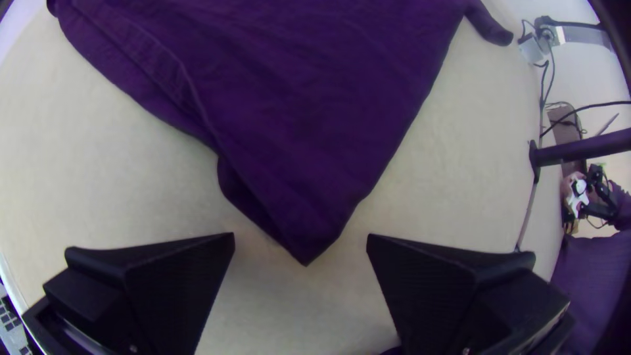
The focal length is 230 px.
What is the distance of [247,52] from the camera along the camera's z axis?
12.6 centimetres

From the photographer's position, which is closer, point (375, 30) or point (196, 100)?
point (196, 100)

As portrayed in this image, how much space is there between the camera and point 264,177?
4.76 inches

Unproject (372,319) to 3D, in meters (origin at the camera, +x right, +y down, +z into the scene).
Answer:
(0.050, 0.094, 0.129)

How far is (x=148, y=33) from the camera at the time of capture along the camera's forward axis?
0.110m

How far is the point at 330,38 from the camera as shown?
140 millimetres

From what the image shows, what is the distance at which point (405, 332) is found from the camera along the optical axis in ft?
0.223

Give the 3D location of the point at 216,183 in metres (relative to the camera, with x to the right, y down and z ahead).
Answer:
(-0.046, 0.001, 0.119)

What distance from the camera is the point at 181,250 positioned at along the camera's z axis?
63 millimetres

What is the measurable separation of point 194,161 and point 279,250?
0.069 metres

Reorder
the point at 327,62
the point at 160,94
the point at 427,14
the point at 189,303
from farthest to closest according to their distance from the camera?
the point at 427,14
the point at 327,62
the point at 160,94
the point at 189,303

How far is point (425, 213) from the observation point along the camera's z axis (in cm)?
14.4

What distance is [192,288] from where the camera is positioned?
67mm

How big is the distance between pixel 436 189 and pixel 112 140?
0.230 m

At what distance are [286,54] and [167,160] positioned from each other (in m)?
0.099

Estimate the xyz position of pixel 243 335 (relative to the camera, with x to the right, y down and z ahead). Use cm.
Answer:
(-3.4, 9.4, 11.3)

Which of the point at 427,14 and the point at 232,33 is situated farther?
the point at 427,14

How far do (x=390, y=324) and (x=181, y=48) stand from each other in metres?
0.241

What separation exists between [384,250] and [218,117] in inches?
4.33

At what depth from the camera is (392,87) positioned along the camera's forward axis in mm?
145

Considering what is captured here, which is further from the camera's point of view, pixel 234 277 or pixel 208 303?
pixel 234 277

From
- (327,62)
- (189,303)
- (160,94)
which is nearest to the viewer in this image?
(189,303)

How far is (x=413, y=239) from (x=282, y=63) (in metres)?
0.146
